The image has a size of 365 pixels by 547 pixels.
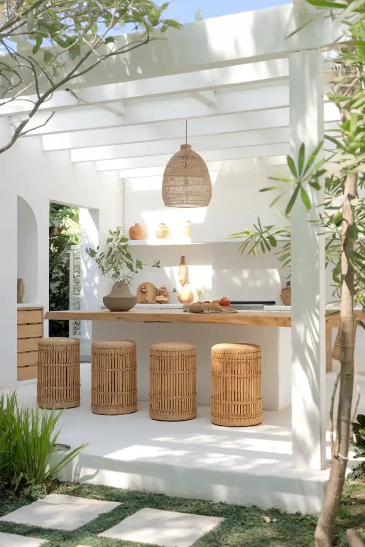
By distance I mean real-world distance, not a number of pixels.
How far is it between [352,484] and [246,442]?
973 mm

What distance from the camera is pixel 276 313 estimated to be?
18.7 ft

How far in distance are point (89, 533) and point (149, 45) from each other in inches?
125

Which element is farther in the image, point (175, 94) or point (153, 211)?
point (153, 211)

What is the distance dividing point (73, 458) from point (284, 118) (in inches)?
186

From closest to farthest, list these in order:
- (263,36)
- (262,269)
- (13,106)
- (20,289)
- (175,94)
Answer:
(263,36)
(175,94)
(13,106)
(20,289)
(262,269)

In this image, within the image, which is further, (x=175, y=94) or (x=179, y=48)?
(x=175, y=94)

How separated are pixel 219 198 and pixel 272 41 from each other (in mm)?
5794

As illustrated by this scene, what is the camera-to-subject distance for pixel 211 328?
20.3 ft

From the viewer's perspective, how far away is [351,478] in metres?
3.91

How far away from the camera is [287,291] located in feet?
32.3

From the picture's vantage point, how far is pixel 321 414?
388 centimetres

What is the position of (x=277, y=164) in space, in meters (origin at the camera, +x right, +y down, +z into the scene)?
(1.43, -1.65, 9.63)

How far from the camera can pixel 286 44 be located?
399 cm

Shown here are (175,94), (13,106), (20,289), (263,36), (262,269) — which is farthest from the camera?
(262,269)

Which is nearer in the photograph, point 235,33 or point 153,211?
point 235,33

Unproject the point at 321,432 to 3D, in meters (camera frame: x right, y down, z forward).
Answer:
(0.84, 0.96, 3.88)

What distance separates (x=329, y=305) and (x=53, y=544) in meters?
1.88

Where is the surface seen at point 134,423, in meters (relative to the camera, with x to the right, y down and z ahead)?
(-0.39, 1.24, 5.27)

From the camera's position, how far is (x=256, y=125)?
737 cm

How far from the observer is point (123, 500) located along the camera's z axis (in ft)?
12.7

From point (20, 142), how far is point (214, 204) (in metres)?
3.23

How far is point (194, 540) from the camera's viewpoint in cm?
322
